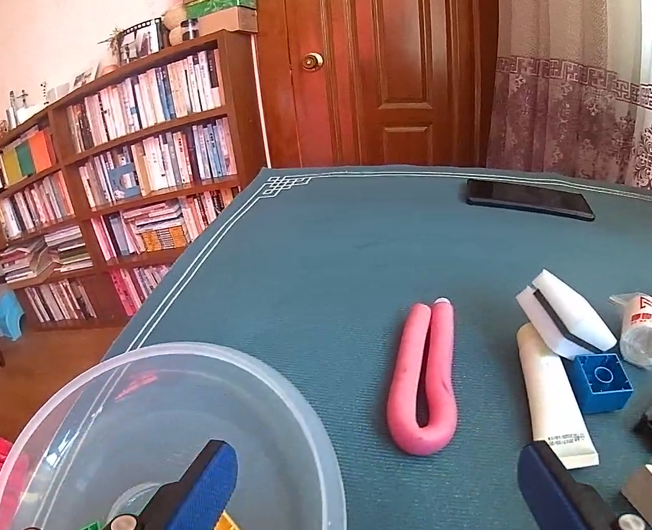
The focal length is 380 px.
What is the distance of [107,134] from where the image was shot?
125.9 centimetres

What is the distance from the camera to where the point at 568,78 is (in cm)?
61.7

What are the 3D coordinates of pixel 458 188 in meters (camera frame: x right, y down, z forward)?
(0.173, -0.107, 0.484)

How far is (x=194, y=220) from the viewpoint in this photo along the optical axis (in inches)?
55.17

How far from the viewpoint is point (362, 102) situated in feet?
4.111

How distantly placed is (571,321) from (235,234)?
364 mm

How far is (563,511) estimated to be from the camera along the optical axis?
0.062m

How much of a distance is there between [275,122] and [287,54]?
26.3 centimetres

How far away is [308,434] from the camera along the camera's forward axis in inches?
6.40

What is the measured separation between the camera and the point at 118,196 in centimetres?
136.8

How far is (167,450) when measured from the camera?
0.644 feet

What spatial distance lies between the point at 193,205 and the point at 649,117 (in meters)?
1.385

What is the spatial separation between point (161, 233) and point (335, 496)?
1482 millimetres

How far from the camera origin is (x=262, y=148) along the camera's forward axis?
1.359 m

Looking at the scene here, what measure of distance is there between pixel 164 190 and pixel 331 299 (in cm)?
124.3

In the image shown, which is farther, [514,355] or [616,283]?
[616,283]

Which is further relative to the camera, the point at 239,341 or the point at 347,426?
the point at 239,341

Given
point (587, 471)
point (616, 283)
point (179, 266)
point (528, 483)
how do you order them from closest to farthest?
point (528, 483) → point (587, 471) → point (616, 283) → point (179, 266)

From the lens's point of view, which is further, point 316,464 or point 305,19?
point 305,19

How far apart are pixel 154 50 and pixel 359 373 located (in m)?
1.443

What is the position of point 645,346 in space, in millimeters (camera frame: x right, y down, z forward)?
(210, 43, 183)

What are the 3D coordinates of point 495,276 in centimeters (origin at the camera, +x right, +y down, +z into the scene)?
(14.4, 0.6, 30.4)

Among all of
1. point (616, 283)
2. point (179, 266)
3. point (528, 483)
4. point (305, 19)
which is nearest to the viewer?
point (528, 483)
